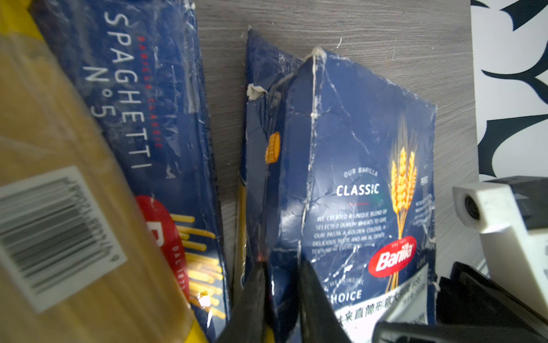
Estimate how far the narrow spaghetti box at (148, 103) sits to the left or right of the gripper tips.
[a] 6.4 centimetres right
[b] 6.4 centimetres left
[b]
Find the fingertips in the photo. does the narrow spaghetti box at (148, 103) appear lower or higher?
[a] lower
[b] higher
[b]
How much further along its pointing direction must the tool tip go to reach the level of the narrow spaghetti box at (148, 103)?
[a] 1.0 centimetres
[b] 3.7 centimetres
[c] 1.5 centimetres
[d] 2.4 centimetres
[b]
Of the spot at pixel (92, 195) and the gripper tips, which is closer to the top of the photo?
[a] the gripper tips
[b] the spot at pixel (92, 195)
[b]
